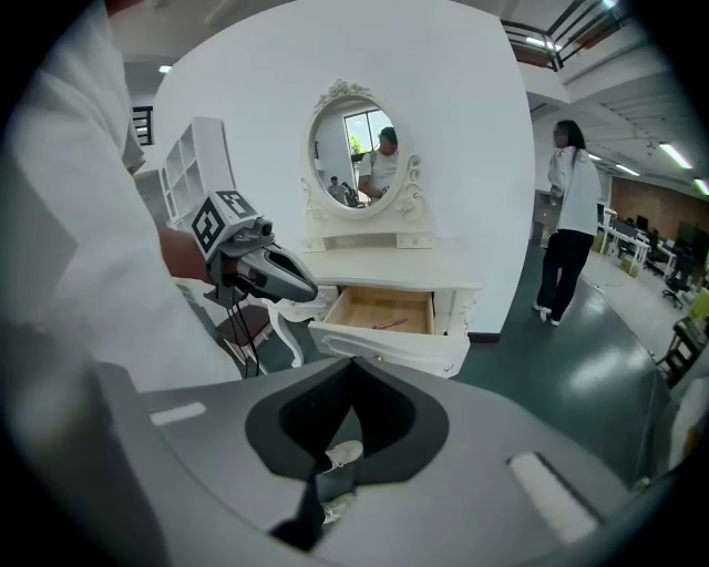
- Between pixel x=392, y=227 and pixel x=232, y=229, which is further from where the shot was taken?
- Pixel x=392, y=227 is farther.
- Check whether the distance from the camera to pixel x=297, y=226 is below 200 centimeters.
- yes
- between pixel x=274, y=151 and pixel x=455, y=225 which is further from camera
- I think pixel x=274, y=151.
- Find the distance between pixel x=297, y=226 and pixel x=274, y=151. Roughly is fine.
- Around 58 centimeters.
- camera to pixel x=349, y=216 distance pls
Roughly is fine.
- It's 93 centimeters away.
